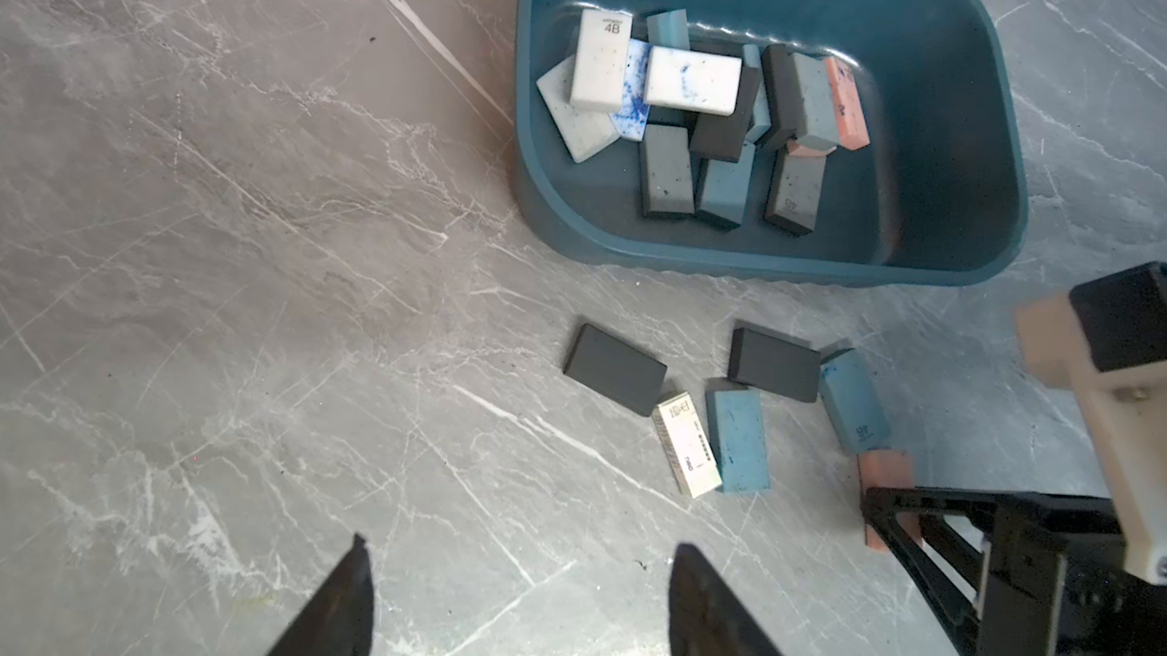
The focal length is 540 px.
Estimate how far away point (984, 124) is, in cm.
26.7
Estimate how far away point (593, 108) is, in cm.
25.8
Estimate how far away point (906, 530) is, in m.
0.250
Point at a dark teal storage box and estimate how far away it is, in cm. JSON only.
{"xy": [922, 206], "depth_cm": 29.3}
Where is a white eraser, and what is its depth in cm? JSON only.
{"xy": [694, 79], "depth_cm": 26.2}
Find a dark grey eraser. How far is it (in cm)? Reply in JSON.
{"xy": [609, 365], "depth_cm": 25.1}
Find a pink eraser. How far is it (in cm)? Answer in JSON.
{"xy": [842, 83], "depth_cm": 29.1}
